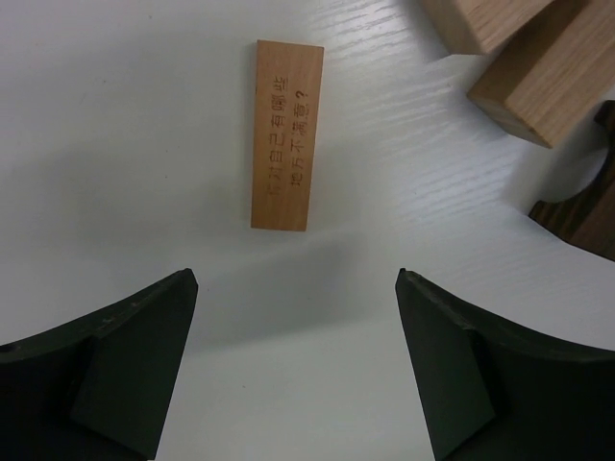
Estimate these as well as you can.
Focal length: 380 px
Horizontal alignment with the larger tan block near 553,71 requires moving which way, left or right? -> For the larger tan block near 553,71, it's right.
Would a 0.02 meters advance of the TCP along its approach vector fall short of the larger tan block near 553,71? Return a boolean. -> true
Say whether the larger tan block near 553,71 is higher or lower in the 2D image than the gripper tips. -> In the 2D image, the larger tan block near 553,71 appears higher than the gripper tips.
